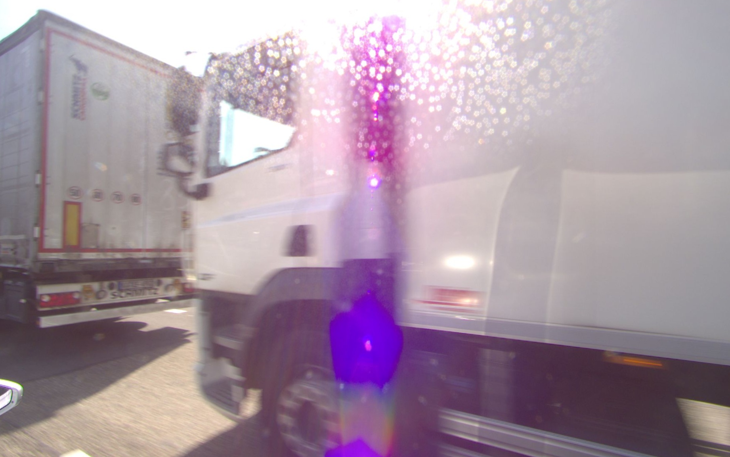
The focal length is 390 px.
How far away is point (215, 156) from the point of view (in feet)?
8.92

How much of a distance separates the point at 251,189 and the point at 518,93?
5.63 ft

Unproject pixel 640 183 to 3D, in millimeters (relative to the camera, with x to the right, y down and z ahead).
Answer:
(901, -140, 1270)

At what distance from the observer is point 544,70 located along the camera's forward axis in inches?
53.8

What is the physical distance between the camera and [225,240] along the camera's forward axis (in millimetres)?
2617

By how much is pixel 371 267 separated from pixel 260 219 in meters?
0.74

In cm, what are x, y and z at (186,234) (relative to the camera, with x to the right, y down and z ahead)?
(-130, 4, 285)

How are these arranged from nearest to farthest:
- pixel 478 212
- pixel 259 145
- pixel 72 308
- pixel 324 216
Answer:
pixel 478 212
pixel 324 216
pixel 259 145
pixel 72 308

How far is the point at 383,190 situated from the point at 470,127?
67 cm

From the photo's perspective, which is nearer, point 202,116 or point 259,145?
point 259,145

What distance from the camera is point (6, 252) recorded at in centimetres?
496

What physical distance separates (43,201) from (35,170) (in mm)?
368

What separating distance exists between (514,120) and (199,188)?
220cm

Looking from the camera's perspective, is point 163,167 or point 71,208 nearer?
point 163,167

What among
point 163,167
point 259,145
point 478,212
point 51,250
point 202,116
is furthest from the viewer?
point 51,250

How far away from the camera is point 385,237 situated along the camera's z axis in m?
2.23

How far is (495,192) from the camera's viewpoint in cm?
154

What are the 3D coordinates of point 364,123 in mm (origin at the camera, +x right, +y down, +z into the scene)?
(-6, -570, 2226)

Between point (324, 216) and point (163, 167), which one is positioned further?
point (163, 167)

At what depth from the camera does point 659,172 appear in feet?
4.02

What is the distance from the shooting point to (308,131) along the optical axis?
231cm

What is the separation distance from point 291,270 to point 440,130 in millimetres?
1150

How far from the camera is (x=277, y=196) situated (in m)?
2.45
